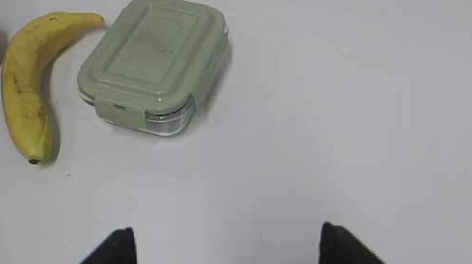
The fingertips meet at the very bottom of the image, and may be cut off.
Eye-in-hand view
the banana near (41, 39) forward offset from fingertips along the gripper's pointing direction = 37.4 centimetres
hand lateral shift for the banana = left 17.5 centimetres
